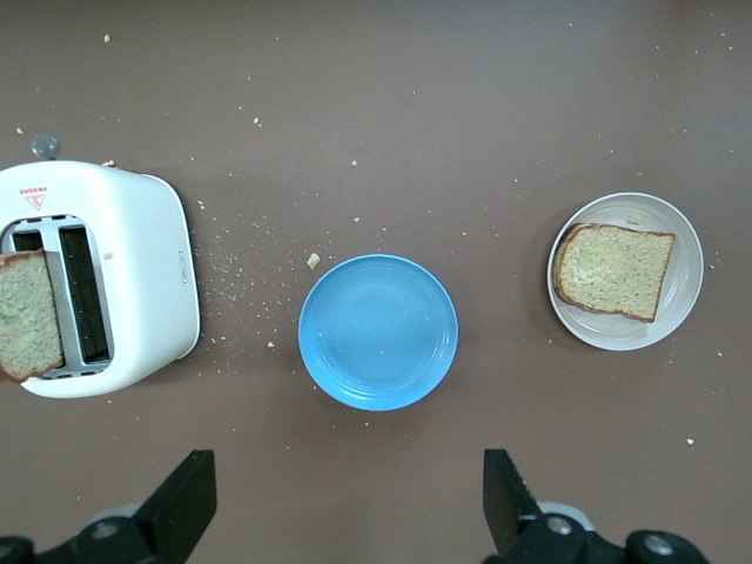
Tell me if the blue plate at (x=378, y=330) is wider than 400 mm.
no
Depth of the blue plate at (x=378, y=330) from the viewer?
around 585 mm
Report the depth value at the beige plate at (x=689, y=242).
around 564 mm
